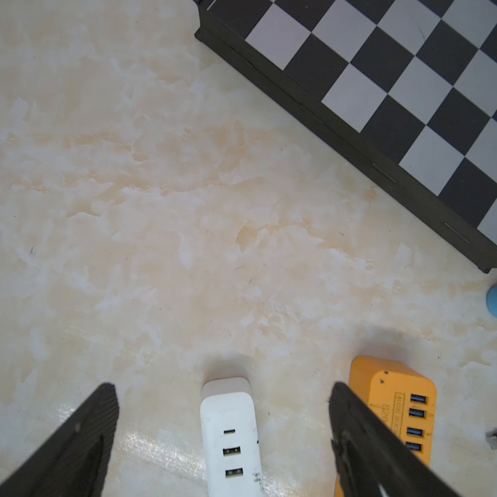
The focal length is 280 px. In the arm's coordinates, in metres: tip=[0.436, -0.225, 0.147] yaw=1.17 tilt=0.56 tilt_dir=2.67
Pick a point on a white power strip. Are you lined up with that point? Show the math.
White power strip: pixel (226, 404)
Spot straight below the gripper: (217, 323)
Gap right in the image ≈ 0.007 m
Gap up in the image ≈ -0.049 m
Image right, in the arm's axes = (cos(yaw), sin(yaw)) = (cos(1.17), sin(1.17)) = (0.390, 0.921)
Image up, in the arm's axes = (-sin(yaw), cos(yaw)) = (-0.921, 0.390)
Move = gap right × image right + gap up × image up = 0.007 × (0.390, 0.921) + (-0.049) × (-0.921, 0.390) = (0.048, -0.013) m
New position = tip + move = (0.436, -0.225) + (0.048, -0.013) = (0.484, -0.238) m
Distance to move = √(0.048² + (-0.013)²) = 0.050 m
Lined up (within 0.02 m)? 0.050 ≥ 0.02, so no
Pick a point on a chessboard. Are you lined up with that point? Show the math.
Chessboard: pixel (458, 99)
Spot straight below the gripper: (217, 323)
Gap right in the image ≈ 0.178 m
Gap up in the image ≈ 0.159 m
Image right, in the arm's axes = (cos(yaw), sin(yaw)) = (cos(1.17), sin(1.17)) = (0.390, 0.921)
Image up, in the arm's axes = (-sin(yaw), cos(yaw)) = (-0.921, 0.390)
Move = gap right × image right + gap up × image up = 0.178 × (0.390, 0.921) + 0.159 × (-0.921, 0.390) = (-0.077, 0.226) m
New position = tip + move = (0.436, -0.225) + (-0.077, 0.226) = (0.359, 0.001) m
Distance to move = √((-0.077)² + 0.226²) = 0.239 m
Lined up (within 0.02 m)? 0.239 ≥ 0.02, so no
